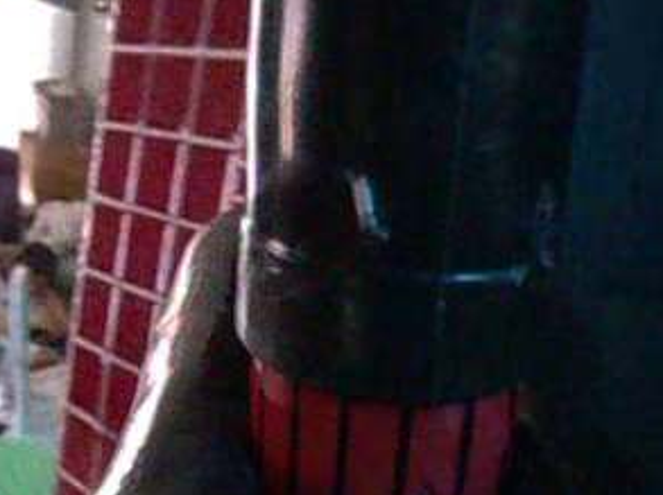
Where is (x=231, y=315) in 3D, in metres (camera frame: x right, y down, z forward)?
(-0.009, 0.006, 0.080)

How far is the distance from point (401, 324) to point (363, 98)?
1.5 cm

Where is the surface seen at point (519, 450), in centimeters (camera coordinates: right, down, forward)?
(1.5, 1.6, 7.4)

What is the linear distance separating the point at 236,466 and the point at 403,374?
1.4cm

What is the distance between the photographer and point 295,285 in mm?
62

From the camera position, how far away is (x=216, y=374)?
74 mm

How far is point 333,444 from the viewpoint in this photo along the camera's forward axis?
0.063 m

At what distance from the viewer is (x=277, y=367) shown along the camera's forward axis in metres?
0.065

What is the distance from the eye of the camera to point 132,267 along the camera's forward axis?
56.5 cm

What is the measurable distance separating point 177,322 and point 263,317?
0.065ft

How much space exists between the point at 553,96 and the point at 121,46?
21.24 inches

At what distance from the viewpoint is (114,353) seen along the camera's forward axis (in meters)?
0.580

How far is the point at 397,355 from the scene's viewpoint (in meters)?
0.061

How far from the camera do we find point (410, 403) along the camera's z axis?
61mm

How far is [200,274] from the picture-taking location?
88 mm

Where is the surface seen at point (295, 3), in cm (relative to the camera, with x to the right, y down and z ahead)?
(-0.2, -1.6, 6.1)
